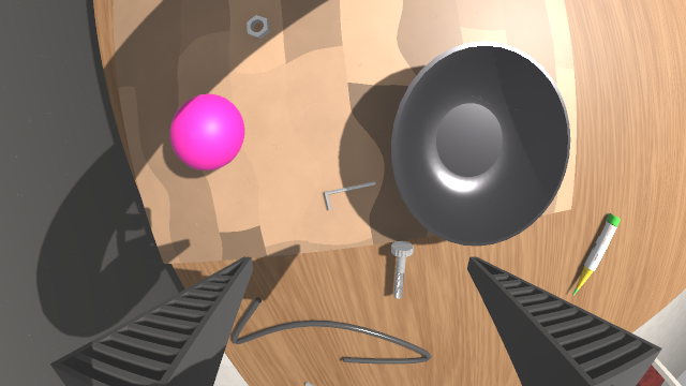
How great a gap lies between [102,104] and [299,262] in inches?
24.99

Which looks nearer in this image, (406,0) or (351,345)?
(406,0)

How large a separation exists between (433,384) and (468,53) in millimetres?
378

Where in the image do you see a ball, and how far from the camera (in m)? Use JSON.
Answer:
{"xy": [207, 132], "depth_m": 0.177}

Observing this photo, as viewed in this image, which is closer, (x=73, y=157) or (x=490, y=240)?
(x=490, y=240)

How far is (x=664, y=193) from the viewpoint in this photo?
0.821 ft

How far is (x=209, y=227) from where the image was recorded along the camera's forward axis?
255 mm

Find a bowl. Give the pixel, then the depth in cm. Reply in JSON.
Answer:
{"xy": [480, 144], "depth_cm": 23.0}

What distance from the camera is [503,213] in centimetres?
22.4

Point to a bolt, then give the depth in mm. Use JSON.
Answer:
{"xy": [402, 252], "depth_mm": 242}

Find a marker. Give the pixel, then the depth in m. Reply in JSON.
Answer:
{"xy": [598, 249], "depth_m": 0.256}

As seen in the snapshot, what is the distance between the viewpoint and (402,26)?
206 millimetres

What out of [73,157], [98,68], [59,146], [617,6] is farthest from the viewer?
[98,68]

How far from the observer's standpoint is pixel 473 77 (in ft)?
0.671

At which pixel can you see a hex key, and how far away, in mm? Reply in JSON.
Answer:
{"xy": [343, 190], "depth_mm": 242}

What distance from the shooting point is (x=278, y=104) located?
22.4 centimetres

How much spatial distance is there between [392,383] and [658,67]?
0.534 m

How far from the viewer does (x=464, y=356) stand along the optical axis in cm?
31.0

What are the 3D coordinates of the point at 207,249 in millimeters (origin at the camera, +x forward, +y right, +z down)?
(261, -129, 53)

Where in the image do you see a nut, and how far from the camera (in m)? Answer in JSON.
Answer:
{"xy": [254, 23], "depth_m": 0.201}

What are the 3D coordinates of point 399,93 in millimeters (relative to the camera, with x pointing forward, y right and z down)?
(222, 44, -77)

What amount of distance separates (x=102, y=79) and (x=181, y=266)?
59.2 cm

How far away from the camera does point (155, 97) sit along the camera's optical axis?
8.60 inches
